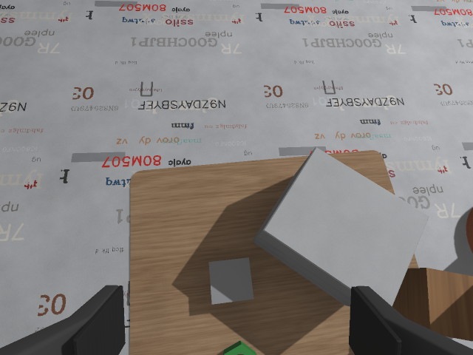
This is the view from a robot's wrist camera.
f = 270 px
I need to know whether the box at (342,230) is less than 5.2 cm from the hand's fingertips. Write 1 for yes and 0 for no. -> 0
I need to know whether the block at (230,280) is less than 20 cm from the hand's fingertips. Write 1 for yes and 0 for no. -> 1
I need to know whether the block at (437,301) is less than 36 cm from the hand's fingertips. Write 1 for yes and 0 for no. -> 1
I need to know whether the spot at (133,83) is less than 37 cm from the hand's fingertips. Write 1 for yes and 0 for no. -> 1
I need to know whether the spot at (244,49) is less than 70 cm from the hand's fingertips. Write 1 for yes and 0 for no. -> 1
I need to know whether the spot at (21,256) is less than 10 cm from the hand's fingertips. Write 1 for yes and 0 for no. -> 0
